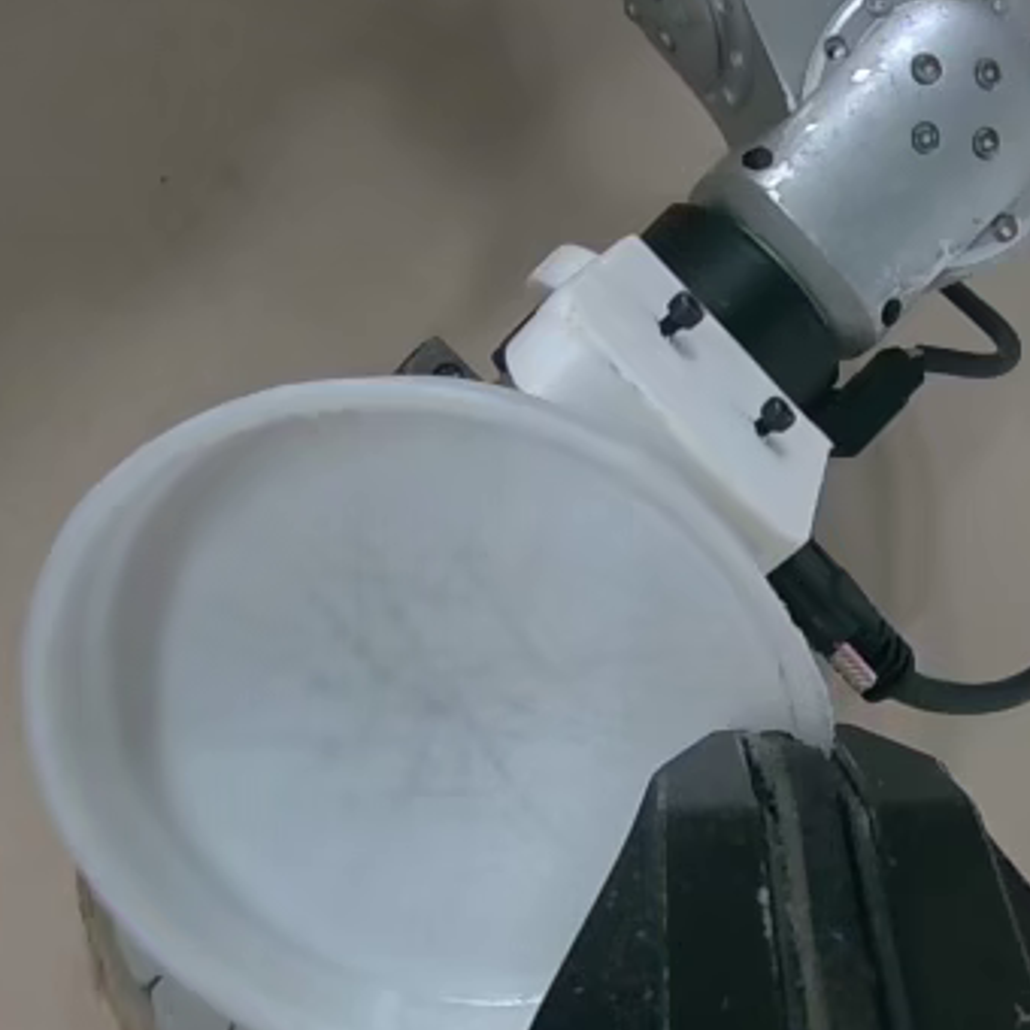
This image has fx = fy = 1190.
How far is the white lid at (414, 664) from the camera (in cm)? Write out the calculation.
Actual size ~ 6.1 cm
Edge pixels: (154, 957), (615, 439)
Size in the image = sqrt((615 - 154)**2 + (957 - 439)**2) = 693 px
Distance = focal length * actual size / size in the image = 1190 * 6.1 / 693 = 10.5 cm
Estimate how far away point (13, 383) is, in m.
0.22
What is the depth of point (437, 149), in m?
0.26
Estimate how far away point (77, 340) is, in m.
0.22
